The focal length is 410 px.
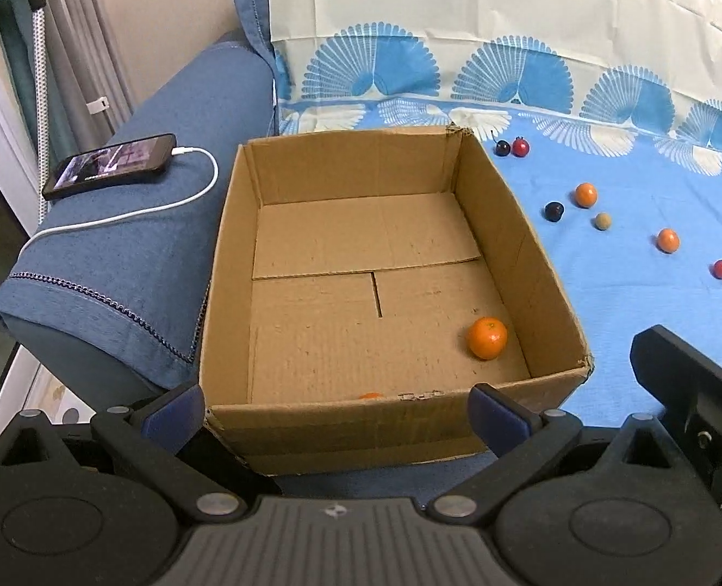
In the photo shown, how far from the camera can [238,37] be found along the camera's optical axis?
70.4cm

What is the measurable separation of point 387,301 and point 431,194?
192 millimetres

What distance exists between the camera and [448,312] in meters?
0.42

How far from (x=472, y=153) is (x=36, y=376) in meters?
1.21

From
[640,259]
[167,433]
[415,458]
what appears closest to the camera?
[167,433]

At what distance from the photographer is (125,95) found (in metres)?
0.88

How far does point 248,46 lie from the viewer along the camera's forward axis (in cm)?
67.5

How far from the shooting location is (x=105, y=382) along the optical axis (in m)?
0.31

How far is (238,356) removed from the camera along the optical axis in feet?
1.13

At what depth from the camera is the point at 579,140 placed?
0.68 meters

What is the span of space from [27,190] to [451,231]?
3.607ft

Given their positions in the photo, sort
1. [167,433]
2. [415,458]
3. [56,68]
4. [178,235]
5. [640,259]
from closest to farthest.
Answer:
[167,433], [415,458], [178,235], [640,259], [56,68]

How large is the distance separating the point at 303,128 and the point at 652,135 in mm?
796

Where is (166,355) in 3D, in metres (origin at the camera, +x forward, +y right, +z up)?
(0.324, -0.171, -0.056)

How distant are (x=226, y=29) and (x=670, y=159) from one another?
1.09m

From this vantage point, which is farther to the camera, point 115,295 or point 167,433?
point 115,295

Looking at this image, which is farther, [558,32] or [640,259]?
[558,32]

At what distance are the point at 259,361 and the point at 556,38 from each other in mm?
811

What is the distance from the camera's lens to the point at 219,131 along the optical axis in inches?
18.86

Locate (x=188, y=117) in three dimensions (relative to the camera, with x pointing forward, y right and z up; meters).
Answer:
(0.469, -0.229, 0.237)

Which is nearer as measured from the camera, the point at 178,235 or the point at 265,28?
the point at 178,235

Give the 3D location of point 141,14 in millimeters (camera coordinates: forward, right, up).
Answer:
(747, -559, 727)

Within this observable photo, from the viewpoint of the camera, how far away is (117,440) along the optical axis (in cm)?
7.4
